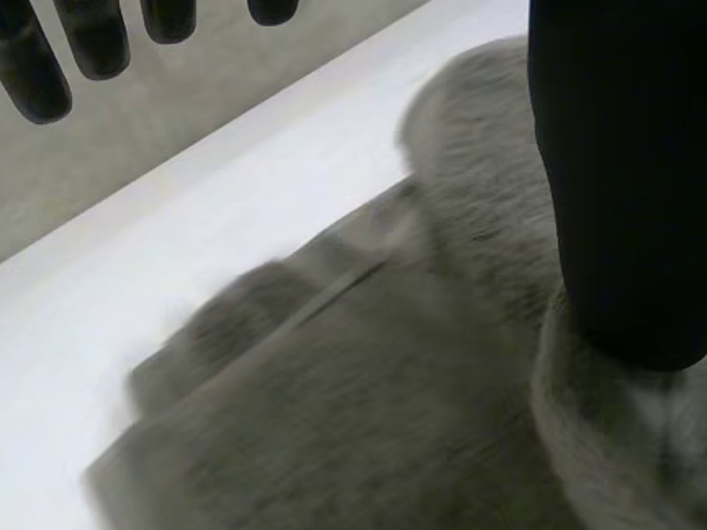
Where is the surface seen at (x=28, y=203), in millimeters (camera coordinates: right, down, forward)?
(-293, -55, 552)

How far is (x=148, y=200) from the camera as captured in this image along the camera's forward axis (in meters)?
0.490

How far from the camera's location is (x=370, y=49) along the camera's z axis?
620 millimetres

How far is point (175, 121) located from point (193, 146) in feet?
0.099

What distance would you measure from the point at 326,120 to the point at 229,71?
221mm

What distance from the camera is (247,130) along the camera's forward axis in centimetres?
54.7

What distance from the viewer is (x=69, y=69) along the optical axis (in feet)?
1.792

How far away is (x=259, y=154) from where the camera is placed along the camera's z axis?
45.1cm

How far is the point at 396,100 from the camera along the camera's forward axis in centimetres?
42.2

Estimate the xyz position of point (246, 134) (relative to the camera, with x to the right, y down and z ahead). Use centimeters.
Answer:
(-9.1, -11.0, 53.7)

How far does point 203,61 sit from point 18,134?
185mm

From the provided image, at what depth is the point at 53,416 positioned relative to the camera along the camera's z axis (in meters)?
0.244

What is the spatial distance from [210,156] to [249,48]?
0.547 ft

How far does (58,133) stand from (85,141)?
0.083ft

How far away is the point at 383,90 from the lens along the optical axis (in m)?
0.456

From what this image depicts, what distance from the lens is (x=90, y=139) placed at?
569 millimetres

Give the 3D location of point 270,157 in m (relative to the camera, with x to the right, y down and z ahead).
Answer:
(-0.056, -0.072, 0.428)
